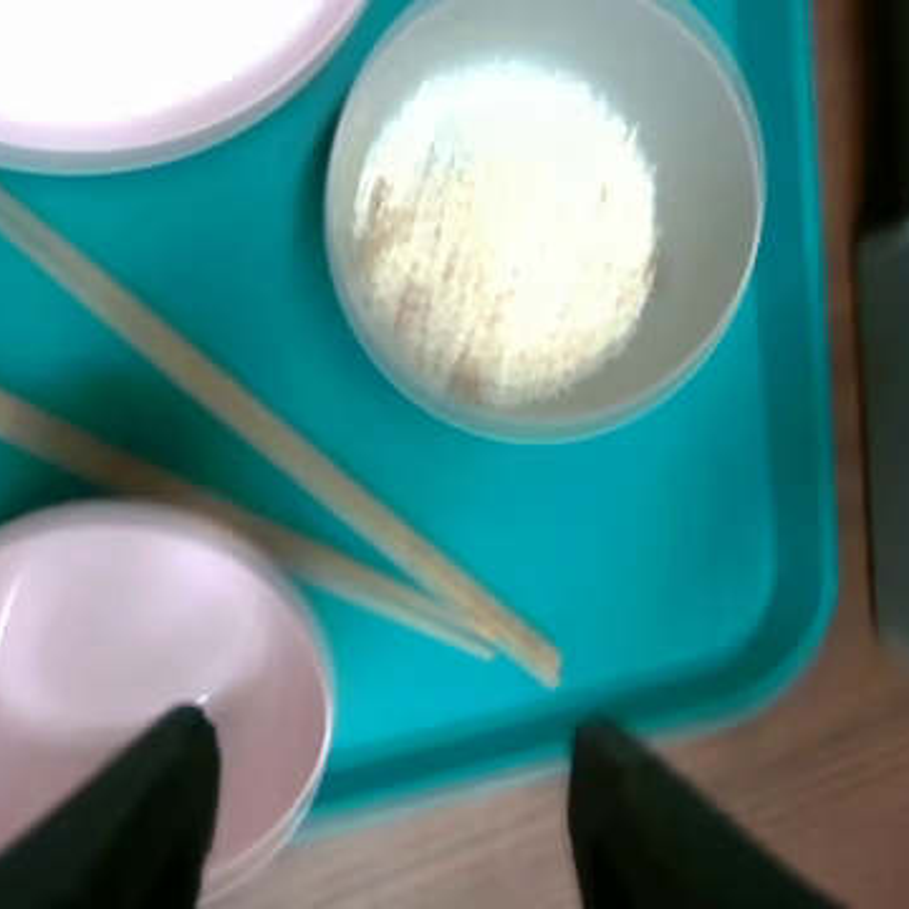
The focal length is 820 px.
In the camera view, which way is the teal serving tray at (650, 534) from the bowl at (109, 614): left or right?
right
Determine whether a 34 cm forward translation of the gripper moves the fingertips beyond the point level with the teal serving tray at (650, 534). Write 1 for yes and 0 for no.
1
